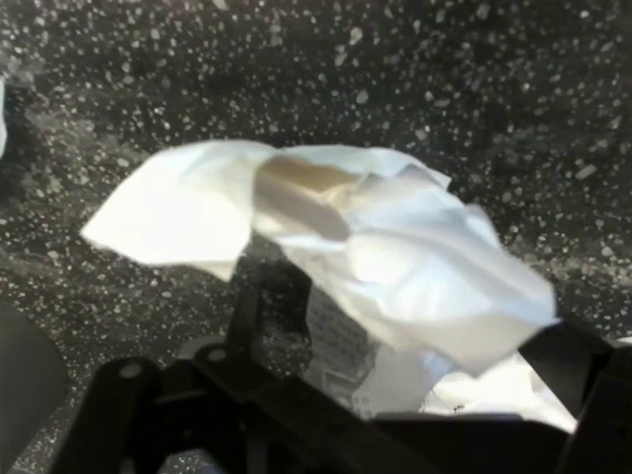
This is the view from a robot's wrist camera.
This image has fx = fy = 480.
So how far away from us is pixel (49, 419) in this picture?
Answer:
0.246 m
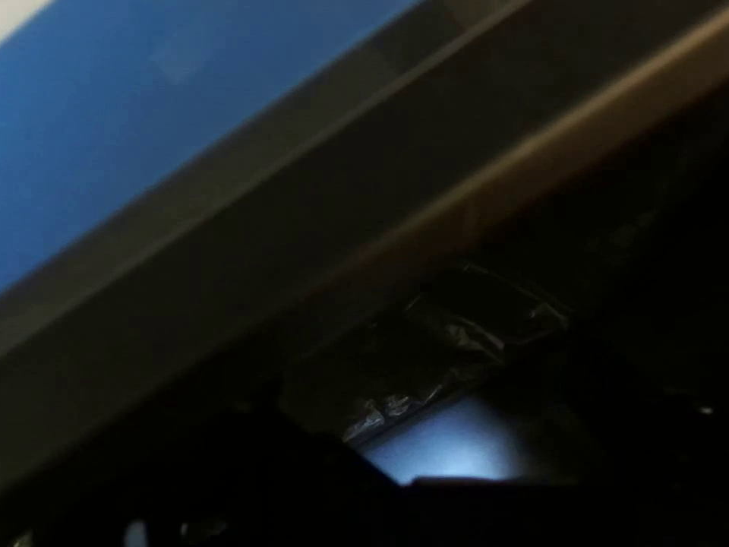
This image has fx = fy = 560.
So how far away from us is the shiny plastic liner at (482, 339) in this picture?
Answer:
0.437 m
